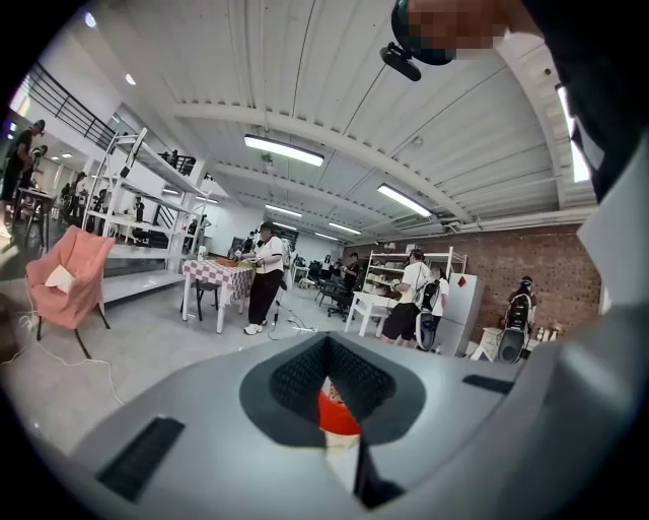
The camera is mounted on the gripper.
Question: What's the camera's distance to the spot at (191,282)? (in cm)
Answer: 143.8

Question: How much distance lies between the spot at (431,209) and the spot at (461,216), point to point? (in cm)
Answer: 65.3

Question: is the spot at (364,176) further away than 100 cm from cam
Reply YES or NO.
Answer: YES

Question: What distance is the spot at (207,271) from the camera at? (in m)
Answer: 1.420

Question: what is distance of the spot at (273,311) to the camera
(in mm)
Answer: 2592

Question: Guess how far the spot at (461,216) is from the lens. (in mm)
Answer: 2284

